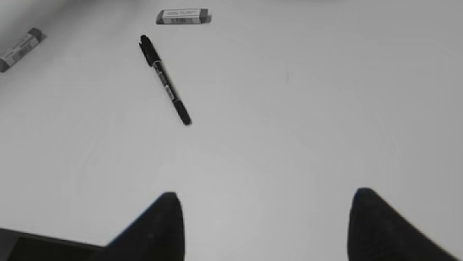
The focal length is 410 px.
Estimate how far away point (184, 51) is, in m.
0.47
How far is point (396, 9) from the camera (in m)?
0.49
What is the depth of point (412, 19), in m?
0.48
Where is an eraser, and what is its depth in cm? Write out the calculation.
Position in the image: (186, 16)
Endpoints: (158, 16), (207, 16)
Apparent size = 207 - 158 = 49 px
True size ≈ 6.0 cm
Depth = focal length * true size / apparent size = 410 * 6.0 / 49 = 50.2 cm
